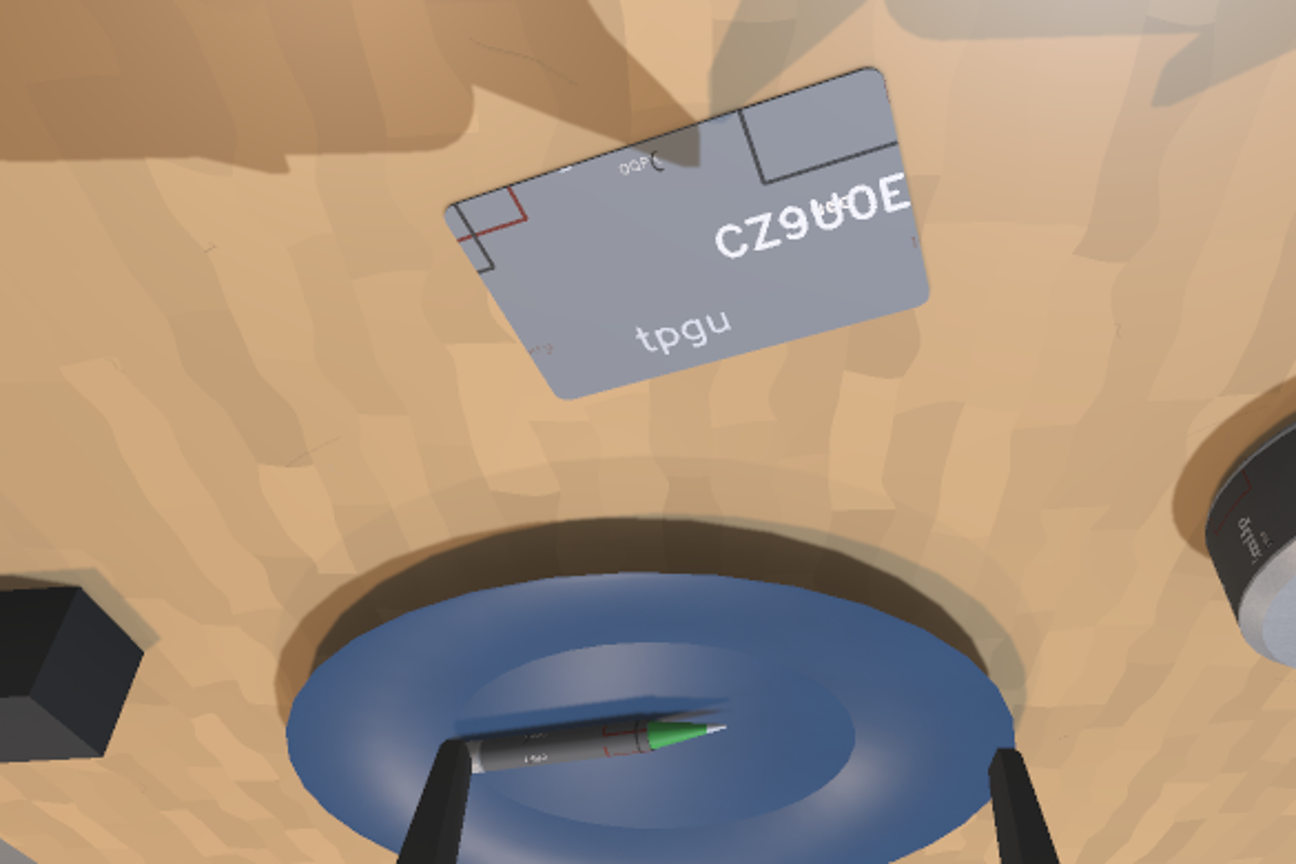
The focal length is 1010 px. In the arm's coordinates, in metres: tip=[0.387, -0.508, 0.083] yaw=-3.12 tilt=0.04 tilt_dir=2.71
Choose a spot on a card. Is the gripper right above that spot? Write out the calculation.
Card: pixel (703, 240)
Spot straight below the gripper: (714, 260)
Error right in the image ≈ -0.002 m
Error up in the image ≈ 0.005 m
Image right, in the arm's axes = (cos(yaw), sin(yaw)) = (cos(-3.12), sin(-3.12)) = (-1.000, -0.022)
Image up, in the arm's axes = (-sin(yaw), cos(yaw)) = (0.022, -1.000)
Move = error right × image right + error up × image up = -0.002 × (-1.000, -0.022) + 0.005 × (0.022, -1.000) = (0.002, -0.005) m
Goal = tip + move = (0.387, -0.508) + (0.002, -0.005) = (0.389, -0.513) m
Distance to move = √(0.002² + (-0.005)²) = 0.005 m
Lined up (within 0.02 m)? 0.005 < 0.02, so yes
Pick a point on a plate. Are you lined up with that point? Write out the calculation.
Plate: pixel (687, 820)
Spot straight below the gripper: (714, 260)
Error right in the image ≈ -0.012 m
Error up in the image ≈ -0.271 m
Image right, in the arm's axes = (cos(yaw), sin(yaw)) = (cos(-3.12), sin(-3.12)) = (-1.000, -0.022)
Image up, in the arm's axes = (-sin(yaw), cos(yaw)) = (0.022, -1.000)
Move = error right × image right + error up × image up = -0.012 × (-1.000, -0.022) + (-0.271) × (0.022, -1.000) = (0.006, 0.271) m
Goal = tip + move = (0.387, -0.508) + (0.006, 0.271) = (0.393, -0.237) m
Distance to move = √(0.006² + 0.271²) = 0.271 m
Lined up (within 0.02 m)? 0.271 ≥ 0.02, so no
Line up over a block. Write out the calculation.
Block: pixel (60, 674)
Spot straight below the gripper: (714, 260)
Error right in the image ≈ -0.181 m
Error up in the image ≈ -0.115 m
Image right, in the arm's axes = (cos(yaw), sin(yaw)) = (cos(-3.12), sin(-3.12)) = (-1.000, -0.022)
Image up, in the arm's axes = (-sin(yaw), cos(yaw)) = (0.022, -1.000)
Move = error right × image right + error up × image up = -0.181 × (-1.000, -0.022) + (-0.115) × (0.022, -1.000) = (0.178, 0.119) m
Goal = tip + move = (0.387, -0.508) + (0.178, 0.119) = (0.565, -0.389) m
Distance to move = √(0.178² + 0.119²) = 0.214 m
Already lined up (within 0.02 m)? 0.214 ≥ 0.02, so no
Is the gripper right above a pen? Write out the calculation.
Pen: pixel (581, 743)
Spot straight below the gripper: (714, 260)
Error right in the image ≈ -0.046 m
Error up in the image ≈ -0.185 m
Image right, in the arm's axes = (cos(yaw), sin(yaw)) = (cos(-3.12), sin(-3.12)) = (-1.000, -0.022)
Image up, in the arm's axes = (-sin(yaw), cos(yaw)) = (0.022, -1.000)
Move = error right × image right + error up × image up = -0.046 × (-1.000, -0.022) + (-0.185) × (0.022, -1.000) = (0.042, 0.186) m
Goal = tip + move = (0.387, -0.508) + (0.042, 0.186) = (0.429, -0.322) m
Distance to move = √(0.042² + 0.186²) = 0.191 m
Lined up (within 0.02 m)? 0.191 ≥ 0.02, so no
